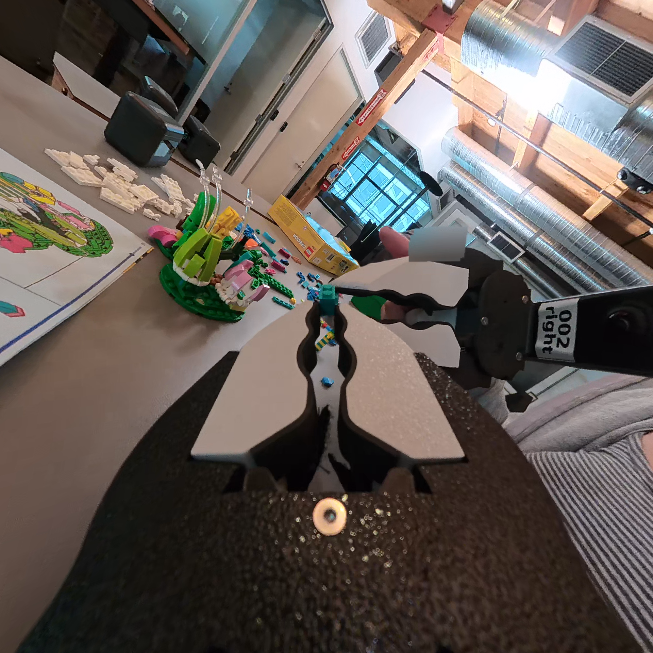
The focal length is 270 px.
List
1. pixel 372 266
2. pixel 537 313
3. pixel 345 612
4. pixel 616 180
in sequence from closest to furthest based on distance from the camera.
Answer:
1. pixel 345 612
2. pixel 372 266
3. pixel 537 313
4. pixel 616 180

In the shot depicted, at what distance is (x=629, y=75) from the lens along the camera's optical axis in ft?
5.84

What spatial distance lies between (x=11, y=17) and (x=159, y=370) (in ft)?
1.65

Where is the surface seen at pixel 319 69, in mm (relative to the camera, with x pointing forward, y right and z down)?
(3877, -94, -3636)

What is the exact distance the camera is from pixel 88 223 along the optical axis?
0.20m

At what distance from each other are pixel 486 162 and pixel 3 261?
5.54 m

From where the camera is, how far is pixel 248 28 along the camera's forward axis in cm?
369.6

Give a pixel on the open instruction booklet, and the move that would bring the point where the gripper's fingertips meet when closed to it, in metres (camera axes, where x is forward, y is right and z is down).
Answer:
(53, 247), offset (0.015, -0.159, -0.036)

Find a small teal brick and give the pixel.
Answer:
(328, 300)

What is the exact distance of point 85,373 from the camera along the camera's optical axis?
0.409ft

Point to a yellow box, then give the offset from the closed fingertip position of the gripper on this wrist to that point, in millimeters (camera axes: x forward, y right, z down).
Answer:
(311, 244), offset (508, -37, -187)

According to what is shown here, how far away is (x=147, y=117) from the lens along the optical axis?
301mm

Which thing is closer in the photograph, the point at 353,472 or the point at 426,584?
the point at 426,584

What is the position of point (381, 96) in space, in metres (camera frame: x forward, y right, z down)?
(3.292, 0.664, -2.764)

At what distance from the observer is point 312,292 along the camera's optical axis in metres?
0.48

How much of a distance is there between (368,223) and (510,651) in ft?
7.55

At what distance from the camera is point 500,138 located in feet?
14.66

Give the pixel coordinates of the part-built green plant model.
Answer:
(208,275)

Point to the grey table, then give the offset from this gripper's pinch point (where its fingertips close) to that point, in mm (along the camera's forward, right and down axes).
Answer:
[106, 388], offset (-17, -102, 38)

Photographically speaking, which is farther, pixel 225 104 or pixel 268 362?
pixel 225 104

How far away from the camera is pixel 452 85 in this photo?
13.150 feet

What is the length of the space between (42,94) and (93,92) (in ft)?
0.50
